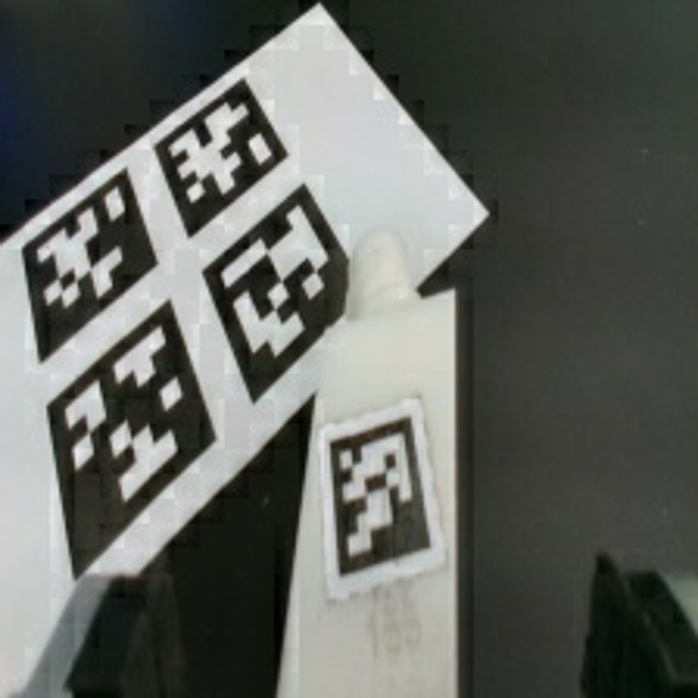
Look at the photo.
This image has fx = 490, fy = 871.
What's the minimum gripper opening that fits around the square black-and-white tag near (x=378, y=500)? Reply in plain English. Side to side, the width of the square black-and-white tag near (x=378, y=500) is about 23 millimetres.
